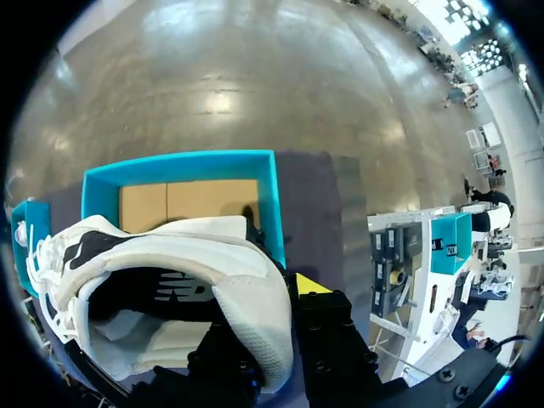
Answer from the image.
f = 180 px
Depth estimate for the surface at column 212, row 100, please. Answer in a sentence.
The distance between the lens and the surface at column 212, row 100 is 1.162 metres.
The surface at column 354, row 76 is how far from the camera? Answer in a sentence.
The distance between the lens and the surface at column 354, row 76 is 1.693 metres.
Could you work out the distance between the surface at column 277, row 151 and the surface at column 139, row 194? Answer in a sentence.
The estimated distance from the surface at column 139, row 194 to the surface at column 277, row 151 is 0.354 metres.
what depth is the surface at column 314, row 161 at
Answer in a sentence.
Along the camera's viewing axis, the surface at column 314, row 161 is 0.456 metres out.
